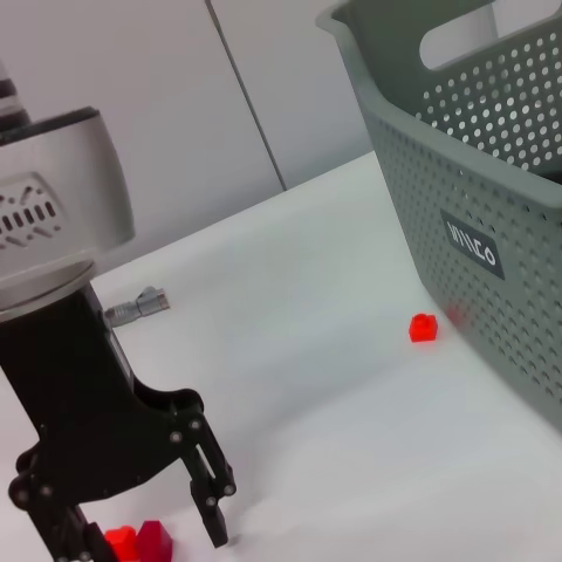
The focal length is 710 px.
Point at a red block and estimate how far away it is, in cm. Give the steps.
Position in the image: (155, 541)
Opposite edges: (137, 541), (171, 541)
Size in pixels = 171 - 137 = 34 px
Physical size ≈ 1.7 cm
Depth = focal length · physical size / size in pixels = 710 · 1.7 / 34 = 35.5 cm
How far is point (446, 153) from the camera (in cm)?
28.8
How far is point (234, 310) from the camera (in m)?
0.55
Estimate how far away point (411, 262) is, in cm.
53.3
